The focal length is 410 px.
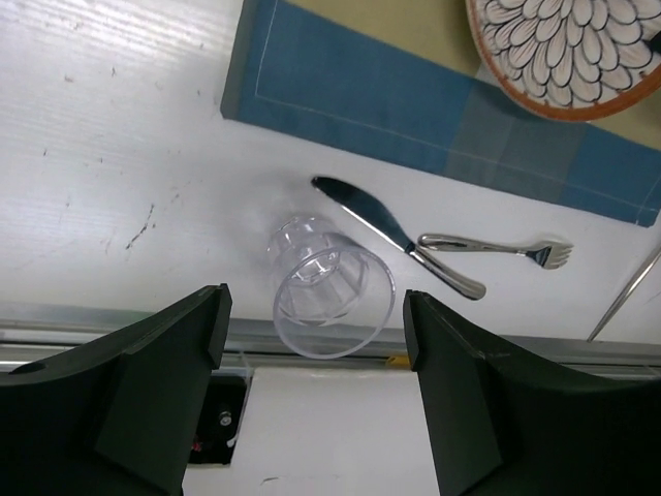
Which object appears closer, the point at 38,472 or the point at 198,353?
the point at 38,472

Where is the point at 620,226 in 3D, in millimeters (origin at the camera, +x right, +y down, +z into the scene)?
(321, -28, 445)

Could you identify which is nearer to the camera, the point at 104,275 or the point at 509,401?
the point at 509,401

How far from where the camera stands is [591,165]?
0.396 metres

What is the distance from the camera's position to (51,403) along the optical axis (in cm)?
6.1

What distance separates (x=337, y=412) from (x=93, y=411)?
14.88 inches

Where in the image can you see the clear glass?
[331,289]

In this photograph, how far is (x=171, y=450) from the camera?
0.349 ft

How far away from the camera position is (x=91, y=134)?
0.262 metres

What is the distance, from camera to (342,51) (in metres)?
0.285

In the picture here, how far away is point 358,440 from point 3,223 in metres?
0.383

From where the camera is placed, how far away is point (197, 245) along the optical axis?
31.3 cm

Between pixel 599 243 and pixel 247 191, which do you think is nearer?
pixel 247 191

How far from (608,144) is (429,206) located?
0.198 metres

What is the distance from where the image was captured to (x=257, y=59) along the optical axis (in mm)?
271

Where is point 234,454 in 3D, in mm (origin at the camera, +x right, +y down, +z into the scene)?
(-95, 202, 402)

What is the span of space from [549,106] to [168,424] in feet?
1.170

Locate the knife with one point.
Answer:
(398,233)

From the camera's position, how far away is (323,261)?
343 millimetres
